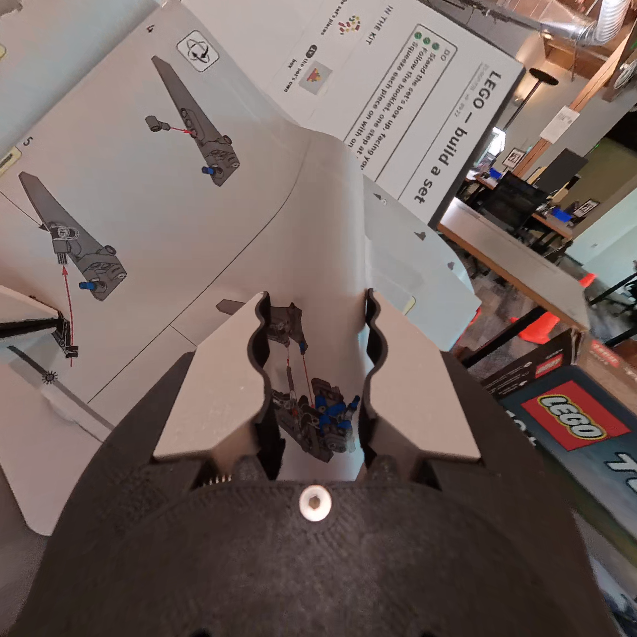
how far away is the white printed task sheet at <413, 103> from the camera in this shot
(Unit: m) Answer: 0.17 m
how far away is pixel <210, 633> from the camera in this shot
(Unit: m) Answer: 0.04 m
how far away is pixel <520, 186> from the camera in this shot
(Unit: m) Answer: 2.63 m
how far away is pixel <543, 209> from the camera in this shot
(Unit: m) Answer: 3.10 m
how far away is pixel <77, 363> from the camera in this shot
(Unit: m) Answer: 0.13 m
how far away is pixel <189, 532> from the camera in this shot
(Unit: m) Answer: 0.05 m
